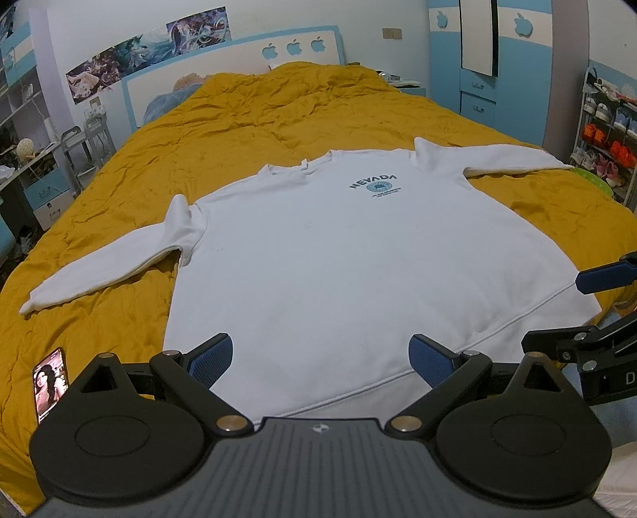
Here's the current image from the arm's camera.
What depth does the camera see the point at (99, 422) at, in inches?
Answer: About 2.0 inches.
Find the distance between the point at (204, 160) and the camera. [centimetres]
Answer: About 81.2 centimetres.
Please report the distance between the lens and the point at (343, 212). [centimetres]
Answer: About 41.6 centimetres.
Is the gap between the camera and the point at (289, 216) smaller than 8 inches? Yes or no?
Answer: No.
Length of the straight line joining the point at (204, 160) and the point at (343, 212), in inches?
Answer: About 23.6 inches.
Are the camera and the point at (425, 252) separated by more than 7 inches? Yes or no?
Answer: Yes.
